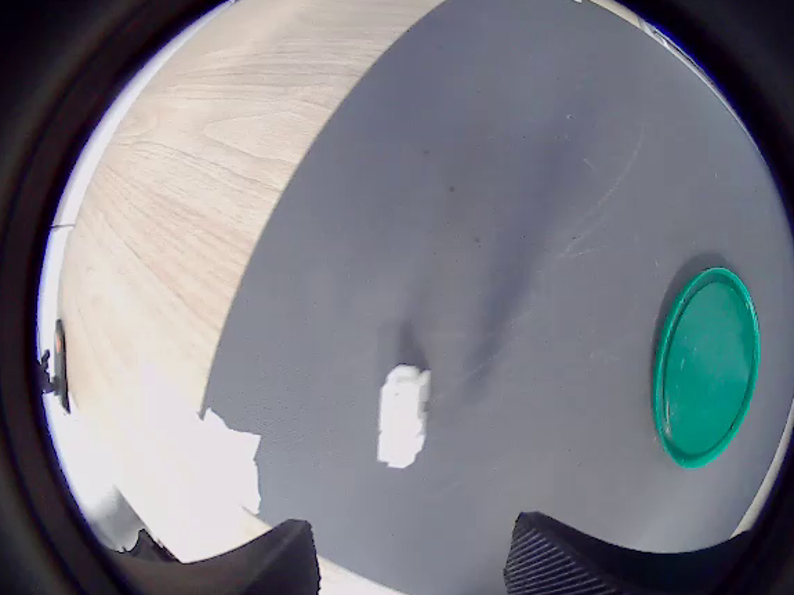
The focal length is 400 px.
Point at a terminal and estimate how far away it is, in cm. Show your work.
Position in the image: (403, 417)
Edges: (379, 414), (426, 418)
Apparent size = √((426 - 379)² + (418 - 414)²) = 47 px
Real size ≈ 1.6 cm
Distance from the camera = focal length × real size / apparent size = 400 × 1.6 / 47 = 13.6 cm
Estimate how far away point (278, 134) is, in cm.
12.9
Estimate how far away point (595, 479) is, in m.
0.123
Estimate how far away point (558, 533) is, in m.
0.065
